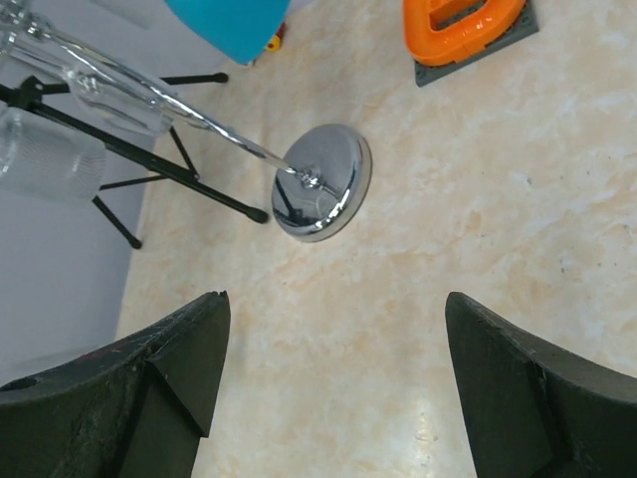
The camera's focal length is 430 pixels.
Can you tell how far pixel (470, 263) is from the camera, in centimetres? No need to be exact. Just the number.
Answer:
37
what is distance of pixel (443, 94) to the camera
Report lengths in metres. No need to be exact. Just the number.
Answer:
0.44
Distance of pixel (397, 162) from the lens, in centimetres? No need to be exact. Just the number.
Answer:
46
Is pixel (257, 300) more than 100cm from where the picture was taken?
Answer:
no
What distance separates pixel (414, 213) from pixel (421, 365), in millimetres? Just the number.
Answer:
147
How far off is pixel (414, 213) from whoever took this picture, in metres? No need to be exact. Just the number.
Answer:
0.43
